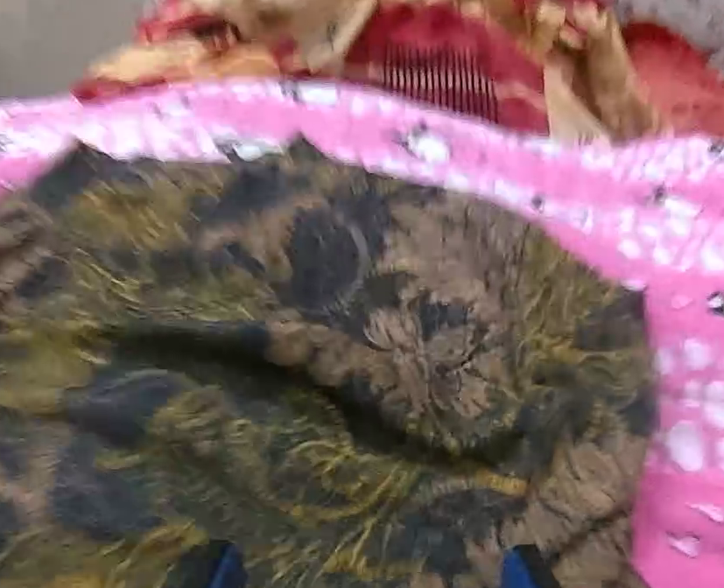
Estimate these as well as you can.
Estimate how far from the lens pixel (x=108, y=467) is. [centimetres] ~16.7 cm
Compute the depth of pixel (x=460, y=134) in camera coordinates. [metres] ~0.399 m
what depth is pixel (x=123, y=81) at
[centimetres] ~45.1 cm
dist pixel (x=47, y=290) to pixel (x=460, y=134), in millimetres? ~305 mm
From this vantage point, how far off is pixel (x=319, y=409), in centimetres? ~18.2 cm
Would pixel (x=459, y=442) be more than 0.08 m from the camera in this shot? yes
